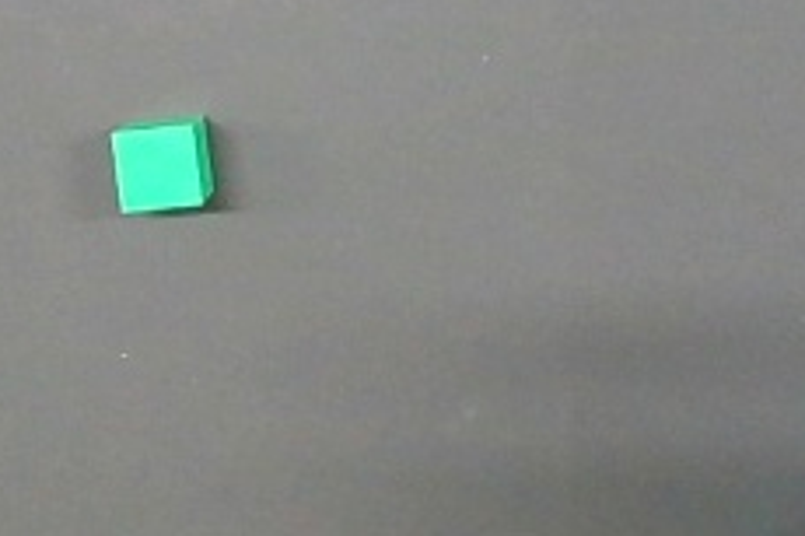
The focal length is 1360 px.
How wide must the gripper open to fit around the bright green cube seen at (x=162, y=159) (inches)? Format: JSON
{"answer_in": 1.6}

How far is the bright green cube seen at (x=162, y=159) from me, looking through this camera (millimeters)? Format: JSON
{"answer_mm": 590}

